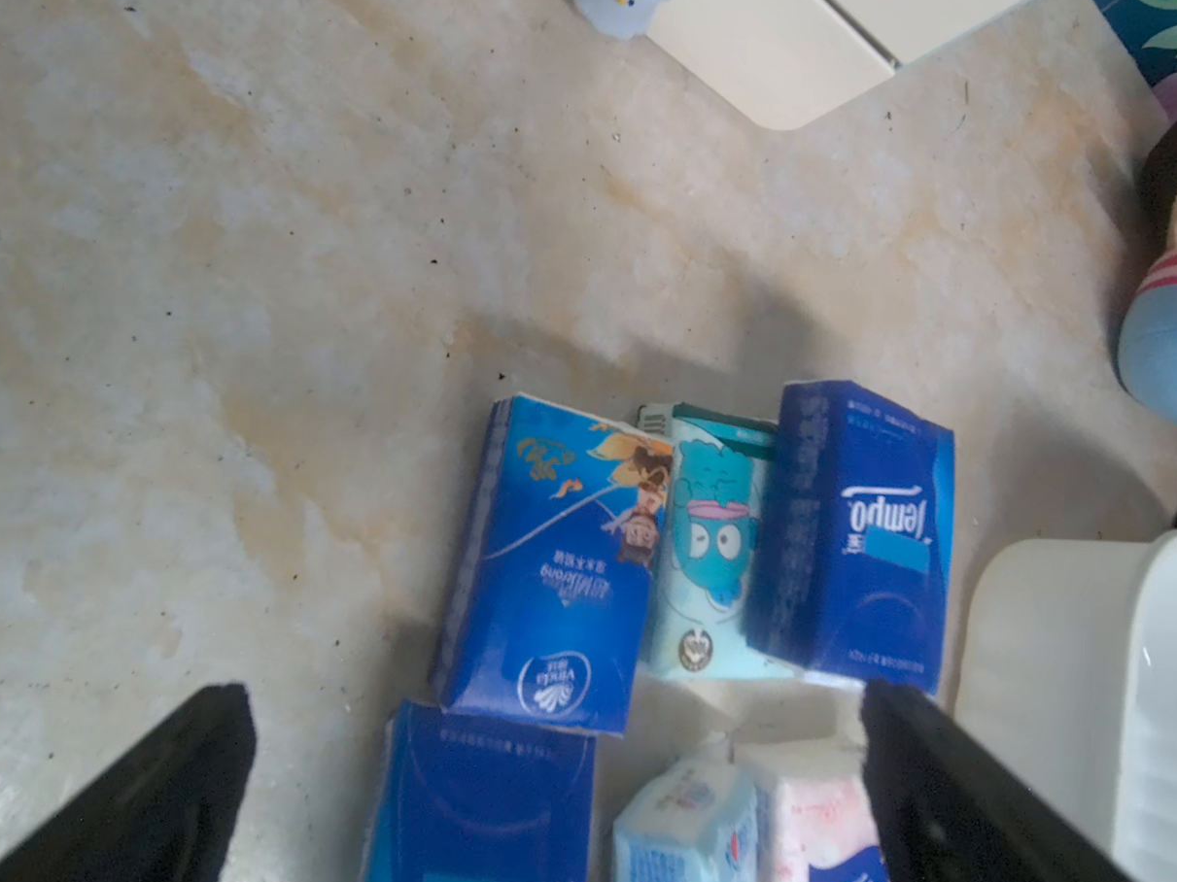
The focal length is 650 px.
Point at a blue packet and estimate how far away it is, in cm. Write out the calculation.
Position in the image: (847, 593)
Opposite edges: (765, 516), (952, 547)
Span in pixels = √((952 - 765)² + (547 - 516)²) = 190 px
Real span ≈ 5.4 cm
Depth = focal length × real span / span in pixels = 650 × 5.4 / 190 = 18.5 cm
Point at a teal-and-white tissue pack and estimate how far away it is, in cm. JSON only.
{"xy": [685, 832], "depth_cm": 16.7}
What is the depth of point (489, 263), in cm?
20.0
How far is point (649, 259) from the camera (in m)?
0.226
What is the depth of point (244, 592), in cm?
16.3
